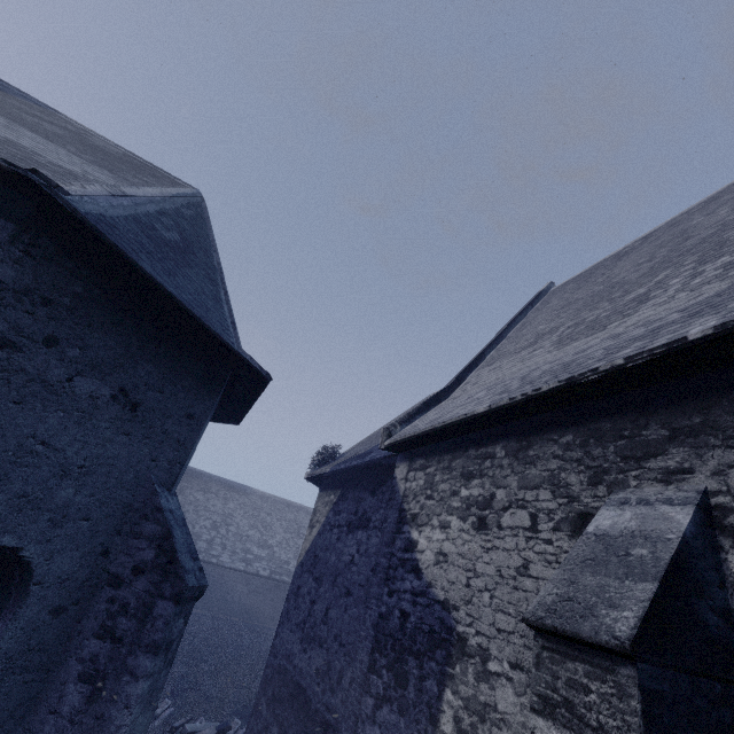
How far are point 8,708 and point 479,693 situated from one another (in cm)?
491

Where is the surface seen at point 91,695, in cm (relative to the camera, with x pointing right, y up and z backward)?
(-309, -368, -411)

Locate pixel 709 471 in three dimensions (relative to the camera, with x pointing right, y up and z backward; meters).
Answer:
(2.55, -0.78, -2.73)

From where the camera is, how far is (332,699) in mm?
6816

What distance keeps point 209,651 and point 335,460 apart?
37.0 feet

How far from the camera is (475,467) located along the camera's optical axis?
5012mm

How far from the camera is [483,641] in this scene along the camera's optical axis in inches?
149

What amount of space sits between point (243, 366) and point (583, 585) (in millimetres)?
5507

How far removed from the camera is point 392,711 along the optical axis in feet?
14.6

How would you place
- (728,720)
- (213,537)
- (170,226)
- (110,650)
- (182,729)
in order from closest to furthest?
(728,720)
(110,650)
(170,226)
(182,729)
(213,537)

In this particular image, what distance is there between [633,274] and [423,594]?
637cm

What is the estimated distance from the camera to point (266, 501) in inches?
1357

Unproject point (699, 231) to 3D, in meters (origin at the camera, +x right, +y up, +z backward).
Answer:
(5.57, 2.28, -6.15)

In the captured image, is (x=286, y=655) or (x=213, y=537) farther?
(x=213, y=537)

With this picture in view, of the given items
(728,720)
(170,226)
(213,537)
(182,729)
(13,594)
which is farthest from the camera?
(213,537)

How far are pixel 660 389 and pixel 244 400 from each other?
6910 mm

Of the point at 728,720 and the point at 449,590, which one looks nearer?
the point at 728,720

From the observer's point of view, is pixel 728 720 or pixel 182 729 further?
pixel 182 729

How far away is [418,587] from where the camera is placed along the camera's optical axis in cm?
499

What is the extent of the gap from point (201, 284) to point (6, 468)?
3.81 metres

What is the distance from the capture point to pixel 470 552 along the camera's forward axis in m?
4.44

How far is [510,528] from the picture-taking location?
407cm

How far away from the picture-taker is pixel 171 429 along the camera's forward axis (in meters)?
5.52
